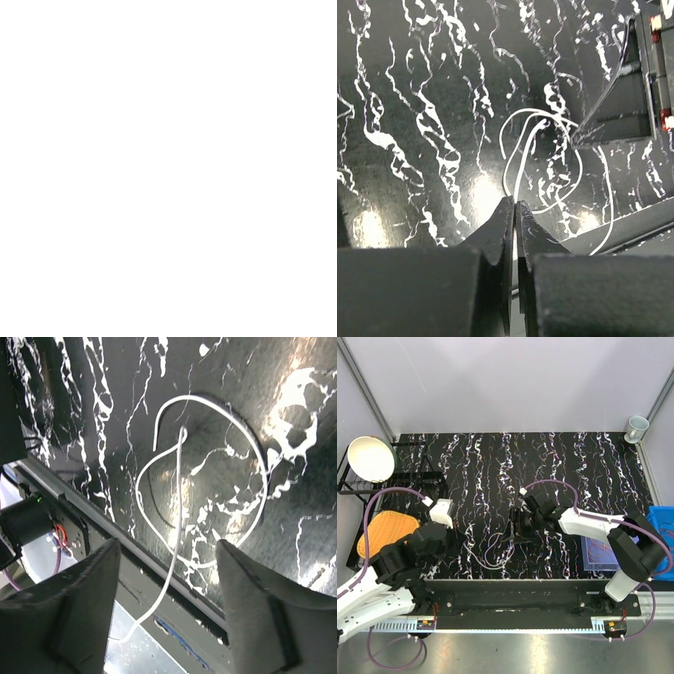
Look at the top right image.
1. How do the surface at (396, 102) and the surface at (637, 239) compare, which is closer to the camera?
the surface at (396, 102)
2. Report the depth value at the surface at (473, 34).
34.3 cm
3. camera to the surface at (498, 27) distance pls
35.3 cm
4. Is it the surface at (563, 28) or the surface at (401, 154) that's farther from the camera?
the surface at (563, 28)
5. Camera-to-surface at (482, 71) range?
34.1 cm
